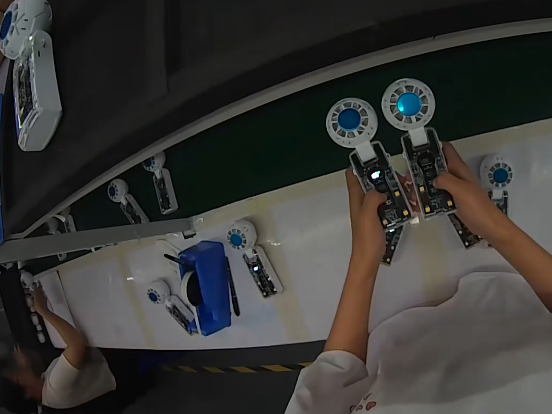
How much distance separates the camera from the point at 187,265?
69.0 centimetres

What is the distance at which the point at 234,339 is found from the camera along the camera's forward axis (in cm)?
77.6

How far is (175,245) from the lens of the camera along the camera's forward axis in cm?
81.8

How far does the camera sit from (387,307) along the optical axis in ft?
1.941

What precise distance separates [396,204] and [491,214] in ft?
0.383

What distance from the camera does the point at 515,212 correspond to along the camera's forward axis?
0.473 metres

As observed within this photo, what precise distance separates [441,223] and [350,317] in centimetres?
26.1

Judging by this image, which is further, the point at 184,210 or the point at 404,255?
the point at 184,210

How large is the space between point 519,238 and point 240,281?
1.922 feet

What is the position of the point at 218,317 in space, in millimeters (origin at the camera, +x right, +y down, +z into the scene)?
(-142, 249, 726)

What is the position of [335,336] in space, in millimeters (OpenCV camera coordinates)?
(74, 176, 420)

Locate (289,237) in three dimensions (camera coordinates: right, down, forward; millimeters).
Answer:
(28, 64, 683)

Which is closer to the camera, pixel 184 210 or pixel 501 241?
pixel 501 241

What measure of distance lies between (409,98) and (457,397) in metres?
0.311

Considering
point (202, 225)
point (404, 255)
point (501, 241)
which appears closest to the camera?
point (501, 241)

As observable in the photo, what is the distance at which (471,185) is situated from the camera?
314mm

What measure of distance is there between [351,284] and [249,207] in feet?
1.209

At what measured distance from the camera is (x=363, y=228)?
14.71 inches

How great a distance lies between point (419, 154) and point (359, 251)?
0.452 feet

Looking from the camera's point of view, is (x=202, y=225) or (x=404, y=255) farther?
(x=202, y=225)

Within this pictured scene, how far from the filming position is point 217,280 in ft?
2.421

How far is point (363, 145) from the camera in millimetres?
394

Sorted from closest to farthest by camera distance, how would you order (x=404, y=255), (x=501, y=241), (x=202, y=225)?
(x=501, y=241) → (x=404, y=255) → (x=202, y=225)
